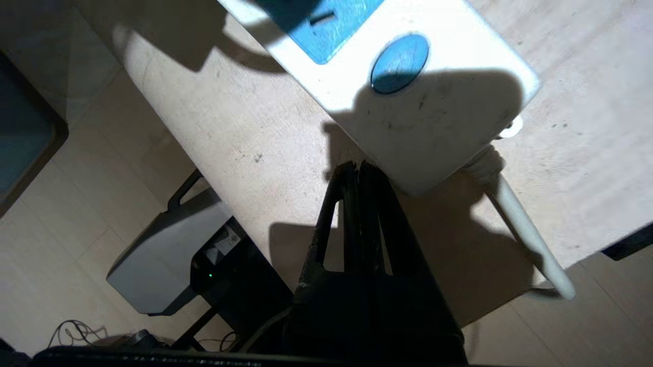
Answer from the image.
Guess how far the spot at pixel 650,71 is from the lens. Use centimetres.
About 9.1 cm.
More than 4.8 cm between the camera and the spot at pixel 620,23?
Yes.
Which one is farther, camera-wise: the spot at pixel 579,347 or the spot at pixel 538,48?
The spot at pixel 579,347.
